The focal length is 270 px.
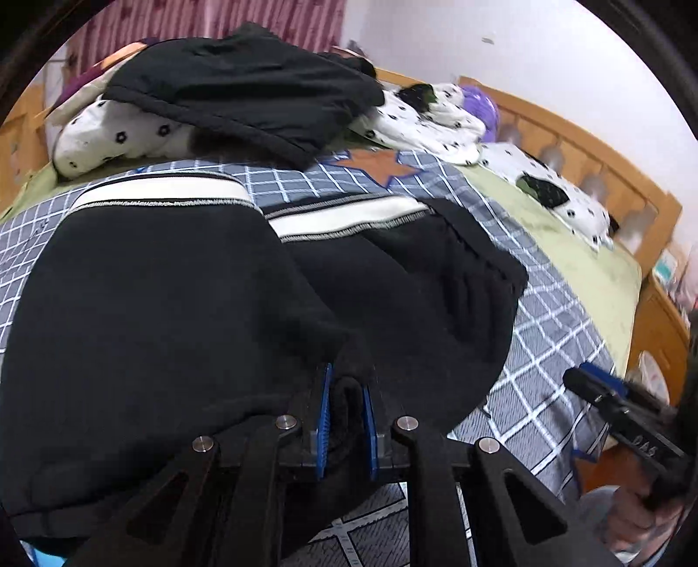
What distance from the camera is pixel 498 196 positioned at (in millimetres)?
564

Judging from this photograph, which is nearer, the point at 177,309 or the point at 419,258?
the point at 177,309

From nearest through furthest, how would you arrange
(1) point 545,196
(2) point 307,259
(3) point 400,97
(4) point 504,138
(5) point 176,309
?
(5) point 176,309, (2) point 307,259, (1) point 545,196, (3) point 400,97, (4) point 504,138

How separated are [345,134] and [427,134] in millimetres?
296

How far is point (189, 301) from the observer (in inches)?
5.19

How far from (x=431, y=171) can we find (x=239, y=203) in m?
0.42

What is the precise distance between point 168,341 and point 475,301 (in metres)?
0.21

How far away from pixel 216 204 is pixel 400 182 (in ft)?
1.16

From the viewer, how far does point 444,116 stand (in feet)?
2.54

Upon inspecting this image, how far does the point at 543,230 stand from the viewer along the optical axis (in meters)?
0.47

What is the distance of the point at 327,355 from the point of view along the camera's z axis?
0.454 ft

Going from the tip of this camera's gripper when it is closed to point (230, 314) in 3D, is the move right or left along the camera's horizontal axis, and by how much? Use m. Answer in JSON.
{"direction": "left", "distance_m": 0.061}

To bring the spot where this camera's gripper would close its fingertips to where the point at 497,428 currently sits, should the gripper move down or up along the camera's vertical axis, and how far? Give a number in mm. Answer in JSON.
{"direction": "down", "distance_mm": 57}

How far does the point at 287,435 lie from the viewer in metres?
0.07

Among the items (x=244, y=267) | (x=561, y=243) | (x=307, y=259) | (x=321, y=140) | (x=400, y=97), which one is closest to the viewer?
(x=244, y=267)

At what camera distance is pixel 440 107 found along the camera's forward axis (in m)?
0.76

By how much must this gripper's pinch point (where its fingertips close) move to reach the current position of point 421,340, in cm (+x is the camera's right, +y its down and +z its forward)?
(5.3, -0.8, 4.9)

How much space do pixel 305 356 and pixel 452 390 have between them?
0.10m

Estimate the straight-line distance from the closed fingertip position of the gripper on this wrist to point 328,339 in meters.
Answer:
0.02

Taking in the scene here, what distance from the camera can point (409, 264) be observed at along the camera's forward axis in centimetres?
22.3

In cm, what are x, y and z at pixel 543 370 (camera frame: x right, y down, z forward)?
(18.6, 6.3, 19.5)

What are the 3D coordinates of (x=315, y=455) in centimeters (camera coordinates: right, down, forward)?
(-0.8, 4.0, 6.1)

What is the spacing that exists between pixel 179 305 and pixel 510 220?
47.1 centimetres

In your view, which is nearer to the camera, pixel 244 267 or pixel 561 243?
pixel 244 267

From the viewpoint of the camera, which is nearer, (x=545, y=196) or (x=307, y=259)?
(x=307, y=259)

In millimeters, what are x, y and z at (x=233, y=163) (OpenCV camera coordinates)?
(-182, -227, 370)

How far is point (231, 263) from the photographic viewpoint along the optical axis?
151 millimetres
